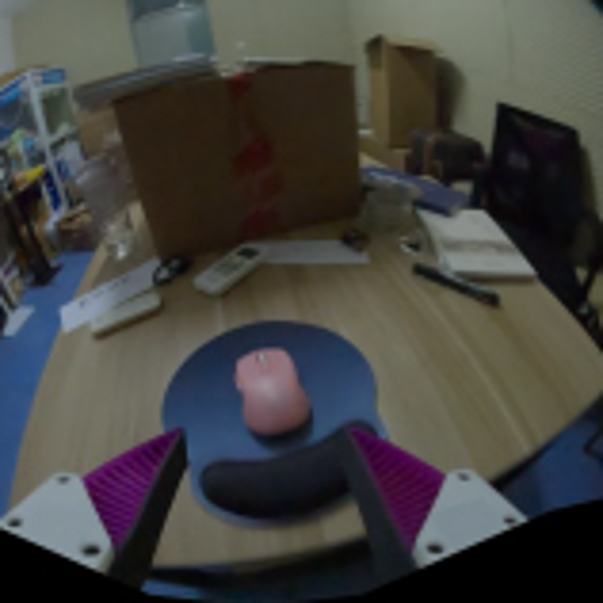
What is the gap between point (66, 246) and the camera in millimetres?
2358

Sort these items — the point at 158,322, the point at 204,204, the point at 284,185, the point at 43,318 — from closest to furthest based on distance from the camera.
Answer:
1. the point at 158,322
2. the point at 204,204
3. the point at 284,185
4. the point at 43,318

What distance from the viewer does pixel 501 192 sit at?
119.6cm

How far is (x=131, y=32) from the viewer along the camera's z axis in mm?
2345

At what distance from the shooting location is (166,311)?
1.539ft

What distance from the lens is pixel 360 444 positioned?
0.137 meters

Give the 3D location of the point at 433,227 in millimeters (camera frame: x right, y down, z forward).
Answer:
(249, -137, 580)

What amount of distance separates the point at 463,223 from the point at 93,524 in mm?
685

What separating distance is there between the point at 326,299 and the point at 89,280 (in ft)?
1.522

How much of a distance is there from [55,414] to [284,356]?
30.2 centimetres

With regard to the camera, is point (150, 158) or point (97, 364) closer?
point (97, 364)

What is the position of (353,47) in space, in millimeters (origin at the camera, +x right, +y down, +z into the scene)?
(720, -2931, 3006)

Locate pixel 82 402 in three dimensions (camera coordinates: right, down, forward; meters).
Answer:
(-0.268, 0.127, 0.335)

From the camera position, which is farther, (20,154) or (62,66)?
(62,66)

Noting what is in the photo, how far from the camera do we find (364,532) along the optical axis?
22.2 cm

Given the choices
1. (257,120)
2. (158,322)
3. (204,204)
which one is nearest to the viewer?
(158,322)

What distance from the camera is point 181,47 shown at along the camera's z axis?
2.641 metres

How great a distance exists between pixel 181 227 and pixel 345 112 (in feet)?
1.186

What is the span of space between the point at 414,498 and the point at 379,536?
1.7 centimetres

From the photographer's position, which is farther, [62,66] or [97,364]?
[62,66]

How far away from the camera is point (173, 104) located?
42.0 cm

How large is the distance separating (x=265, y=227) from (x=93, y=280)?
355 mm

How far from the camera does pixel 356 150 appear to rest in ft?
1.925
